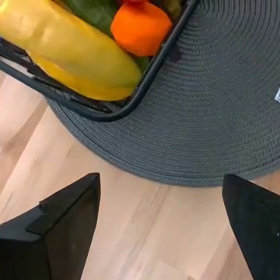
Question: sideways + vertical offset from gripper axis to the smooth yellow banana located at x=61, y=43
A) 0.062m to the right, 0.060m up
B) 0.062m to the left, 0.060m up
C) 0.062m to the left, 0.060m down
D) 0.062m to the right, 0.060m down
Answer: B

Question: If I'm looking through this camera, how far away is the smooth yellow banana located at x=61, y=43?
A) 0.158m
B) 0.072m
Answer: A

